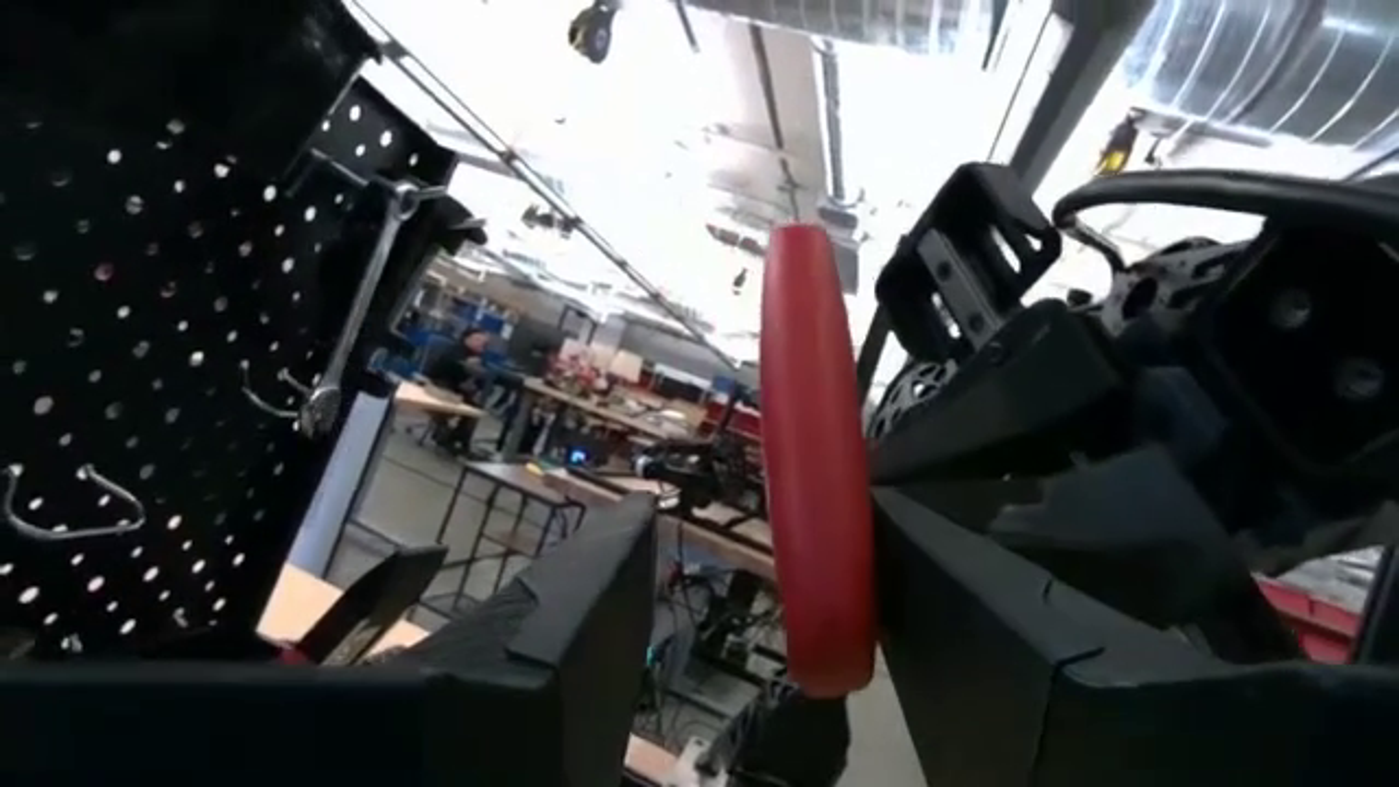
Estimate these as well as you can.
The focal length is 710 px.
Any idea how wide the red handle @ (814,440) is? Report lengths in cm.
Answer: 1.3
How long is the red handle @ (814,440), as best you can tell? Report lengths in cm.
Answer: 6.2
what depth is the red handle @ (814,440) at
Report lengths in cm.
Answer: 9.0
